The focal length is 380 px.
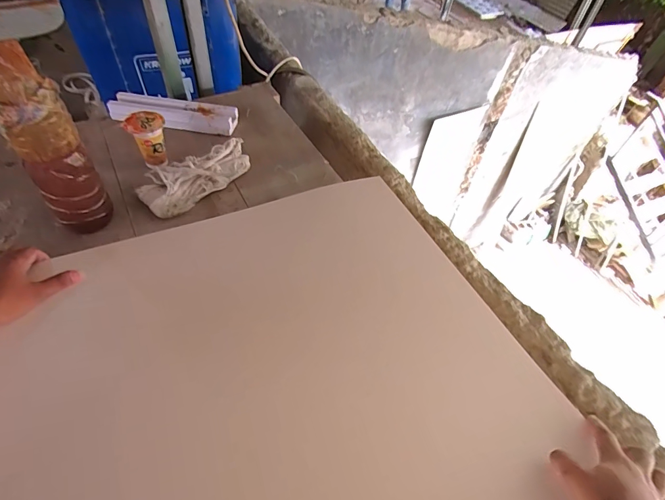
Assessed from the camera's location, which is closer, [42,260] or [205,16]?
[42,260]

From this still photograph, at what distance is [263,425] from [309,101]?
116.7 cm

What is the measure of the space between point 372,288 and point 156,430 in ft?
1.326

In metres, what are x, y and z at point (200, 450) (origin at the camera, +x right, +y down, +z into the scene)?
(-0.185, 0.281, 0.529)

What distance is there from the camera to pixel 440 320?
0.671 metres

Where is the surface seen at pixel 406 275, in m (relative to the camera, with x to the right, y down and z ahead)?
(0.140, 0.049, 0.716)

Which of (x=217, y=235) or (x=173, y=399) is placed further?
(x=217, y=235)

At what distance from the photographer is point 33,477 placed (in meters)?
0.455

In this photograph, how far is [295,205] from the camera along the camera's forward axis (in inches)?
26.66

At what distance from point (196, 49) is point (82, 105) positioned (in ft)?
5.781

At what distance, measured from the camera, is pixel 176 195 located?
0.683 metres

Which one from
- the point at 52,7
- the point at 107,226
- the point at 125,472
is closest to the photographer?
the point at 52,7

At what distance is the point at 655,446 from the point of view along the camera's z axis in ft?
2.352

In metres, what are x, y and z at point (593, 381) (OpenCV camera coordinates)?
(0.545, 0.273, 0.786)

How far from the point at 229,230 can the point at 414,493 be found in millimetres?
477

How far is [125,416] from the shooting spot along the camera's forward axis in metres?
0.510

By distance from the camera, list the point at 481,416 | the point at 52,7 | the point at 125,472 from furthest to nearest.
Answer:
the point at 481,416
the point at 125,472
the point at 52,7

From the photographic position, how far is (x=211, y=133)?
84.4cm

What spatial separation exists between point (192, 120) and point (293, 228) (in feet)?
1.290

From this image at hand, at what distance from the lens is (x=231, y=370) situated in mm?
556

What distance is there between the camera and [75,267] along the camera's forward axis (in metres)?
0.549

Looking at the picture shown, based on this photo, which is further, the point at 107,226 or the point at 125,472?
the point at 107,226

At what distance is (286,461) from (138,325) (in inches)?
11.37
